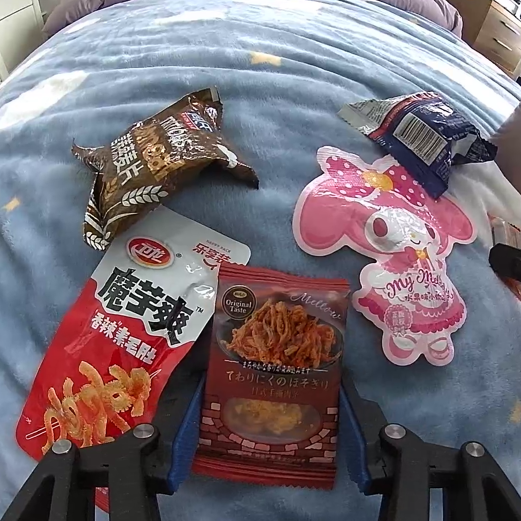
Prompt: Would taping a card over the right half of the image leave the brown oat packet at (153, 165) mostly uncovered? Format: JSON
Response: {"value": "yes"}

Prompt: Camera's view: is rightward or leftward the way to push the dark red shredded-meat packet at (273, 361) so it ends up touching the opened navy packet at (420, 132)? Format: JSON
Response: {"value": "rightward"}

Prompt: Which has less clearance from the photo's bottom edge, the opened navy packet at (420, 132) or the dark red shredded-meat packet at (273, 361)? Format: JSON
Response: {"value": "the dark red shredded-meat packet"}

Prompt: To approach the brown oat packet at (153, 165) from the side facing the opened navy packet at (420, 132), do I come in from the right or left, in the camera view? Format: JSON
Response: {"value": "right"}

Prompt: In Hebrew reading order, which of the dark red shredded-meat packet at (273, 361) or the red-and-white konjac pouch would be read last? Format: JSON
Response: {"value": "the red-and-white konjac pouch"}

